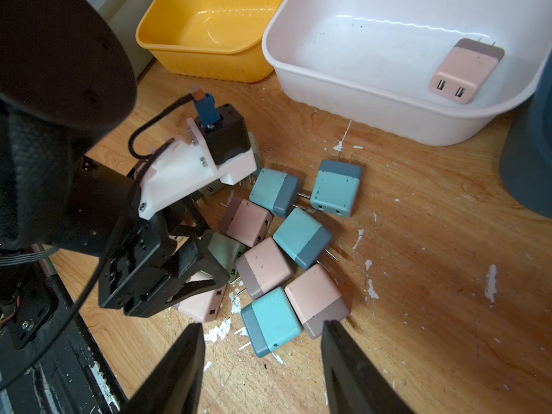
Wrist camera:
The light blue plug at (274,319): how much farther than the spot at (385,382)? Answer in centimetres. around 14 centimetres
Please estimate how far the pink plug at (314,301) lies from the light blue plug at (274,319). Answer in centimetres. around 4 centimetres
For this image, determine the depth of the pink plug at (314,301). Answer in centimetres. around 20 centimetres
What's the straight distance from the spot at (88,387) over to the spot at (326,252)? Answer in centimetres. around 31 centimetres
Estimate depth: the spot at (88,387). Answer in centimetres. around 26 centimetres
